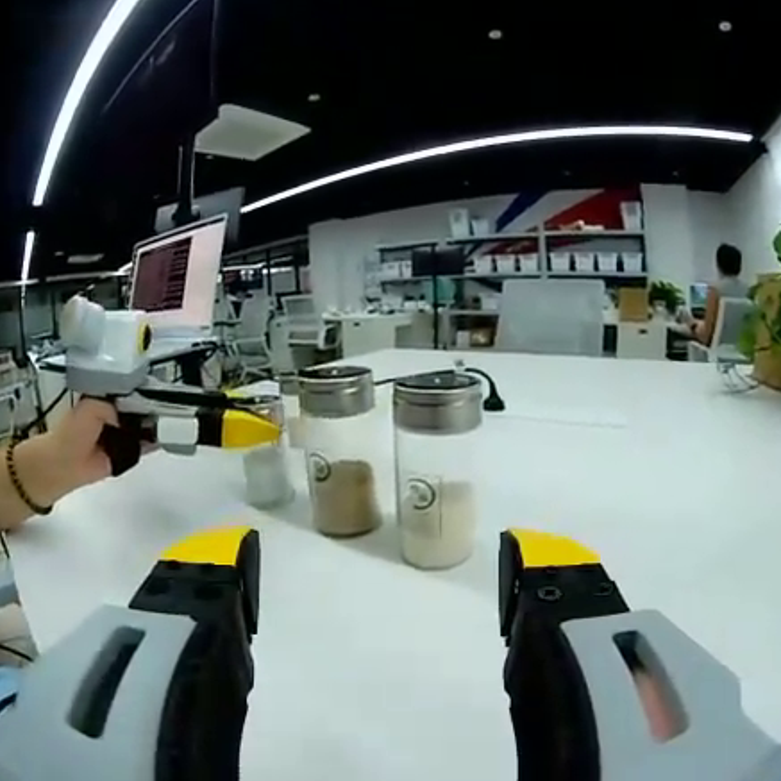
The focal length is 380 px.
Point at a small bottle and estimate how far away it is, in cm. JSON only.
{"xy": [435, 404], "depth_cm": 20.5}
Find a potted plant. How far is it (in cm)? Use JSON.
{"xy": [665, 297], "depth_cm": 236.3}
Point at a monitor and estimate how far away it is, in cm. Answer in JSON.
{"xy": [177, 261], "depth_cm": 69.4}
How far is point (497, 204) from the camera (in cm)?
497.8
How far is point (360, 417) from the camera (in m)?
0.25
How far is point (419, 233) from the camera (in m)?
5.46
